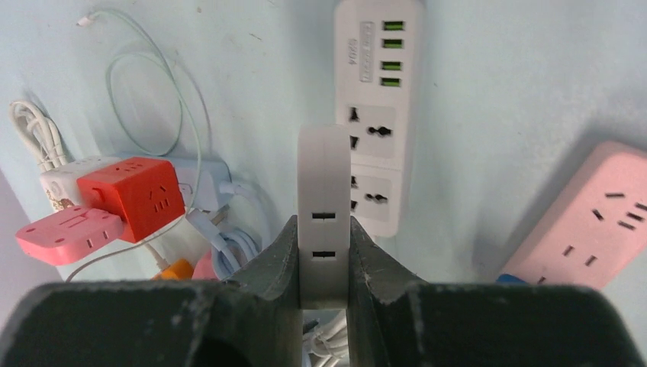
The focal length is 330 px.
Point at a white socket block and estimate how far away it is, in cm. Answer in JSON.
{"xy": [59, 185], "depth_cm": 30.8}
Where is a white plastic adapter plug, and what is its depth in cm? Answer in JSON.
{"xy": [324, 151], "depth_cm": 9.9}
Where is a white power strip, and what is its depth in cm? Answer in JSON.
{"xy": [378, 24], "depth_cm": 18.7}
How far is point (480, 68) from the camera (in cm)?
20.4
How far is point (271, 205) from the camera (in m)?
0.32
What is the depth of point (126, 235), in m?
0.29
